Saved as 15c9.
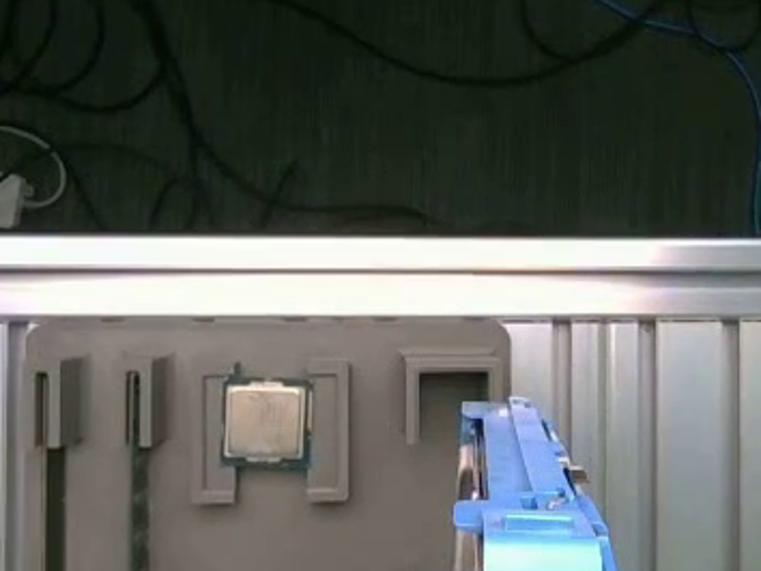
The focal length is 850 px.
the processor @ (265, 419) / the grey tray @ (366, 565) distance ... 8cm
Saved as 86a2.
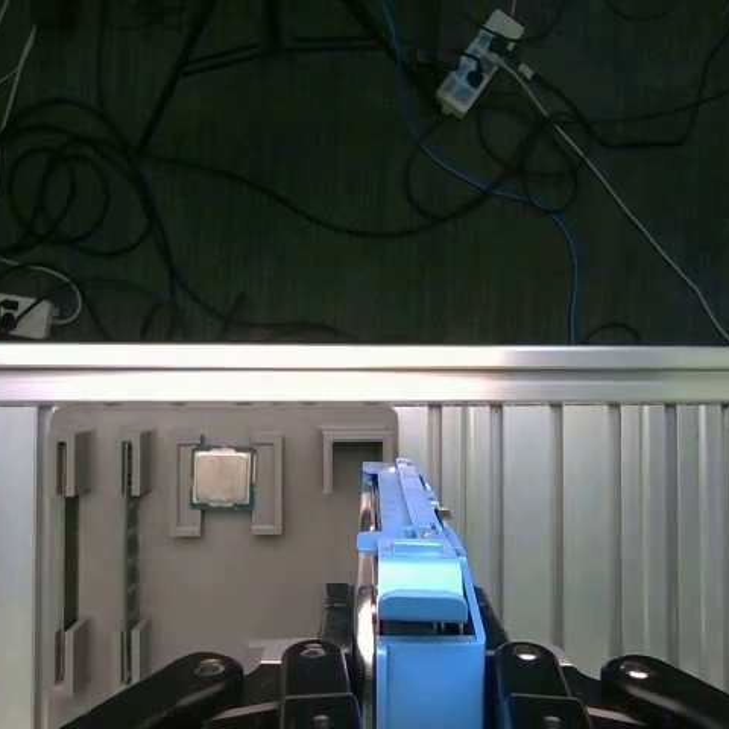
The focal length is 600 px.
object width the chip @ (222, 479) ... 4cm
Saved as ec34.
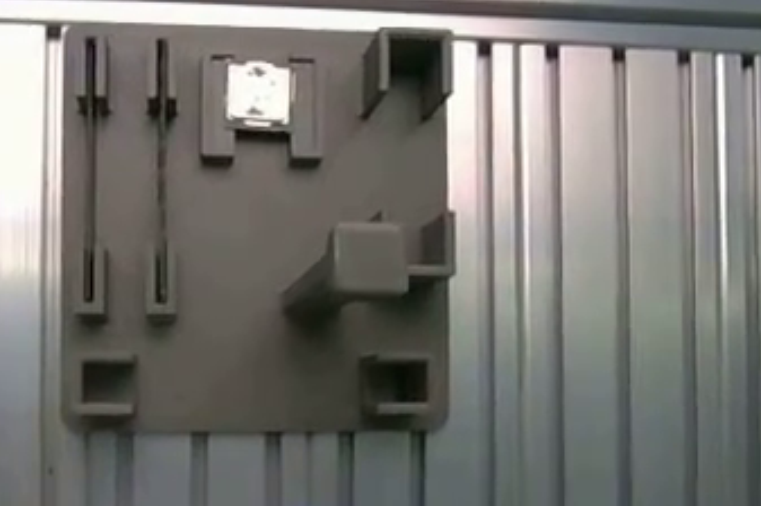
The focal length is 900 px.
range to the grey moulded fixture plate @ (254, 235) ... 48cm
